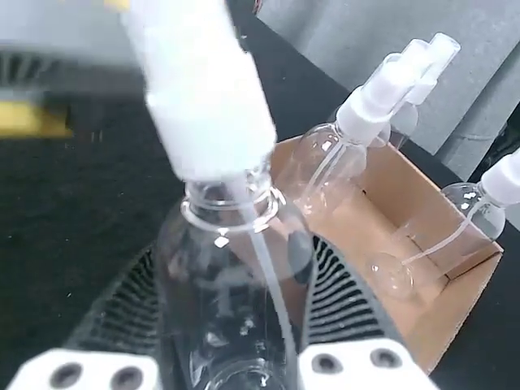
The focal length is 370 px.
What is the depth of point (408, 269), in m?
0.268
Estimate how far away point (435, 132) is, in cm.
56.6
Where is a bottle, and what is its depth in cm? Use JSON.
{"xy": [437, 240], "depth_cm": 23.4}
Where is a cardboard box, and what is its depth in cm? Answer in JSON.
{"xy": [396, 190], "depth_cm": 31.1}
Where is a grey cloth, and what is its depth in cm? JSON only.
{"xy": [345, 36], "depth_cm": 55.1}
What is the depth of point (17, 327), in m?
0.185
